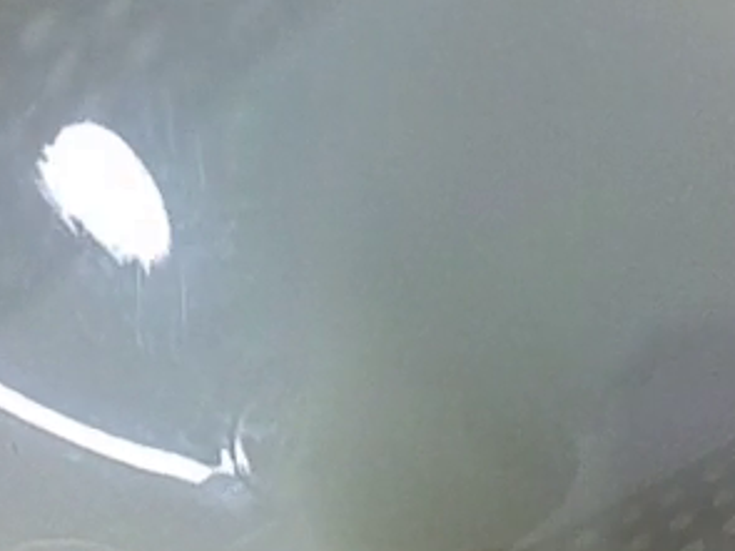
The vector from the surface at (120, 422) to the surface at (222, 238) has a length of 4 cm.
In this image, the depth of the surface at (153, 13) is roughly 13 cm.
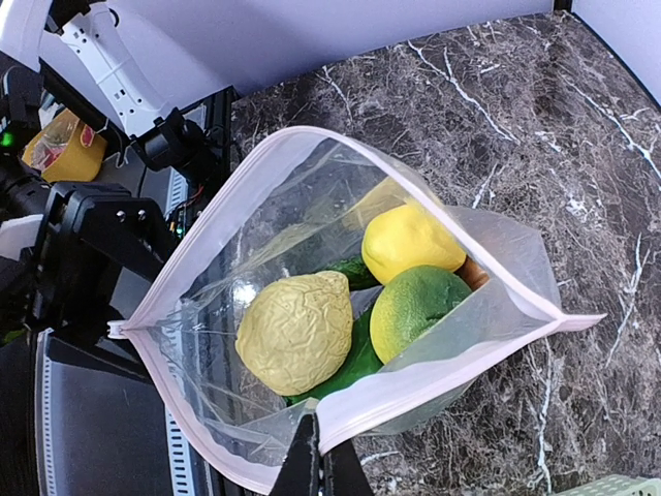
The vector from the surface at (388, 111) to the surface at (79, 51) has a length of 45 cm.
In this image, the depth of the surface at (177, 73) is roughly 59 cm.
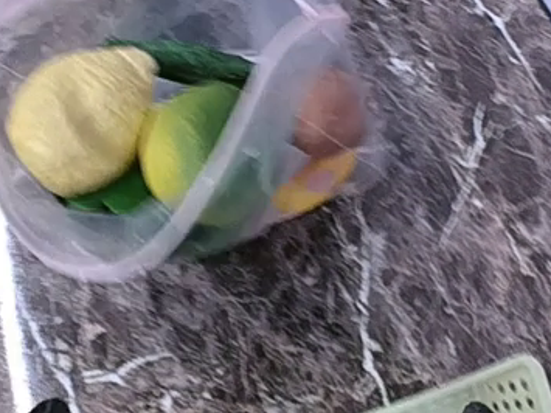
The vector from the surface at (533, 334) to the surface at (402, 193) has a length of 18 cm.
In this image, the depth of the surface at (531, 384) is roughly 34 cm.
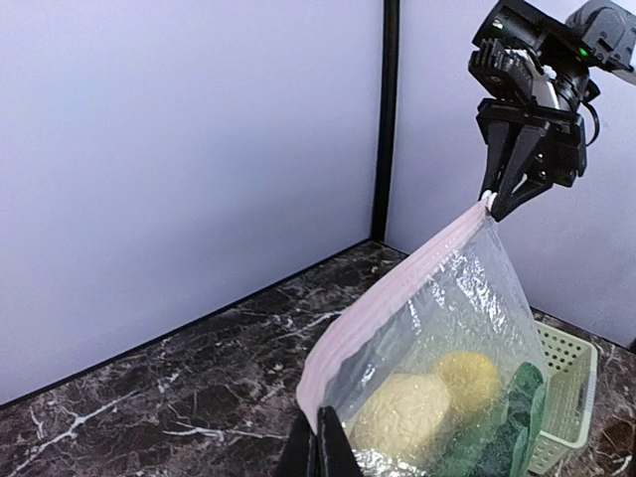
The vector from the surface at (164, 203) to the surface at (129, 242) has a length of 8 cm.
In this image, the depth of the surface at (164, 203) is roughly 49 cm.
